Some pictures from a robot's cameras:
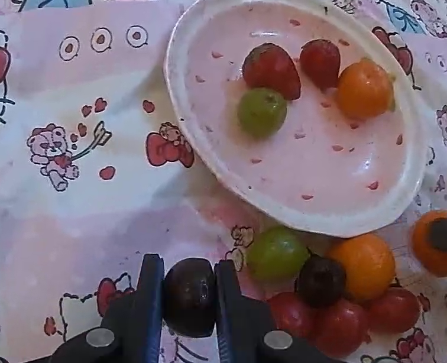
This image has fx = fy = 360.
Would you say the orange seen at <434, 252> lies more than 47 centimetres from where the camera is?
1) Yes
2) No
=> 2)
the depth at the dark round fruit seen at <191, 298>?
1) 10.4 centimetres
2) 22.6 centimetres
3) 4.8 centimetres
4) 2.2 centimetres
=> 1)
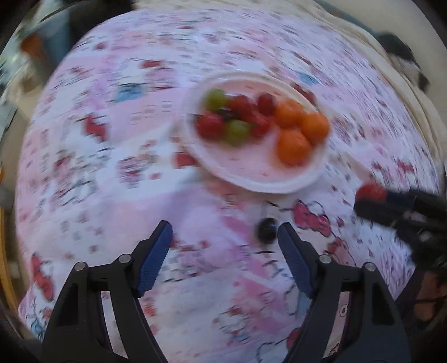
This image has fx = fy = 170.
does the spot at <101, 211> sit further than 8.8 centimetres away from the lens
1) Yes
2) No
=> 1)
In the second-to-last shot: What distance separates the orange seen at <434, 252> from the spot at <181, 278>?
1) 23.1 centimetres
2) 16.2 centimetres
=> 2)
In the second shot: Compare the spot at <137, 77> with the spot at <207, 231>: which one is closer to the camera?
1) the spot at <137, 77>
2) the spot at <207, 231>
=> 2)
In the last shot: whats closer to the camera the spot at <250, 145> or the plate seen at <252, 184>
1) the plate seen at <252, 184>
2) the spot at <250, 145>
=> 1)
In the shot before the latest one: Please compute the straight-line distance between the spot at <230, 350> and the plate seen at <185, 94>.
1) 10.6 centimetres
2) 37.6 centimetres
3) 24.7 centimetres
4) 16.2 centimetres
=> 4)
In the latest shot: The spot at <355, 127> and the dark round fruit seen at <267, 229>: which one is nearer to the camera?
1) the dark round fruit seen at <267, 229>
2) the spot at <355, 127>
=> 1)
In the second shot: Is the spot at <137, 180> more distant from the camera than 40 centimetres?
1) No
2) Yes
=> 1)
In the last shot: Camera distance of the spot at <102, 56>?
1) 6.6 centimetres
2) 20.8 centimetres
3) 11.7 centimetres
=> 2)
